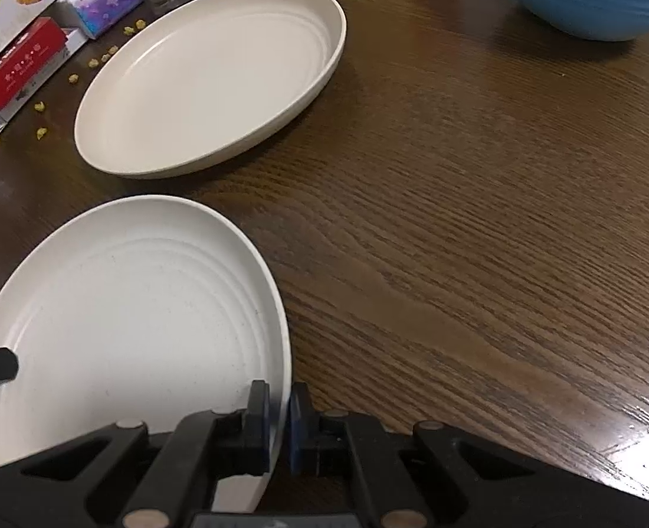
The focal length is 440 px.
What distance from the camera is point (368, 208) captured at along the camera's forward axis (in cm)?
21.2

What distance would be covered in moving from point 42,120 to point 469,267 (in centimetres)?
39.4

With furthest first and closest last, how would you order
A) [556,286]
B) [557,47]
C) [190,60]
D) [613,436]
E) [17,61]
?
[17,61] → [190,60] → [557,47] → [556,286] → [613,436]

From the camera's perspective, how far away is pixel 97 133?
272 mm

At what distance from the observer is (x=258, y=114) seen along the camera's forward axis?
0.251 metres

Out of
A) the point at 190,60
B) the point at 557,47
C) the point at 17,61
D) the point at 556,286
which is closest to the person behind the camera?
the point at 556,286

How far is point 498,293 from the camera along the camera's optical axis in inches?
7.04

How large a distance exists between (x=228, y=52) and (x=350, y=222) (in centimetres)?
17.7

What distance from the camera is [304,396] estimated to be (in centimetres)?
12.2

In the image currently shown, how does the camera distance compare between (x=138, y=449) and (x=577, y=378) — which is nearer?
(x=138, y=449)

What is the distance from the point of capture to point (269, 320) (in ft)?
0.507

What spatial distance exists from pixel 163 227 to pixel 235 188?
5.9 cm

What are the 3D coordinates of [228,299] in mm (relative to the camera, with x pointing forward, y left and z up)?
(171, 38, -14)

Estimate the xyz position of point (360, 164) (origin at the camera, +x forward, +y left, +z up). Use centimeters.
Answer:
(22.5, -1.9, 5.2)

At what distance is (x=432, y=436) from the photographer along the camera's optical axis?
8.2 centimetres

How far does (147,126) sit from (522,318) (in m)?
0.257

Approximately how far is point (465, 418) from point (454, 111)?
0.531 ft

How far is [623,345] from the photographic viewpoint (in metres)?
0.155

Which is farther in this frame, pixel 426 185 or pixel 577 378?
pixel 426 185

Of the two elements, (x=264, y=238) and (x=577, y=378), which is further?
(x=264, y=238)

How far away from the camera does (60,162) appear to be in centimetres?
29.9

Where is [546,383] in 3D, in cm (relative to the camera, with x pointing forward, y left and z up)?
(15.7, -9.1, -4.6)

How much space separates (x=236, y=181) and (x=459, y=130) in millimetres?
126
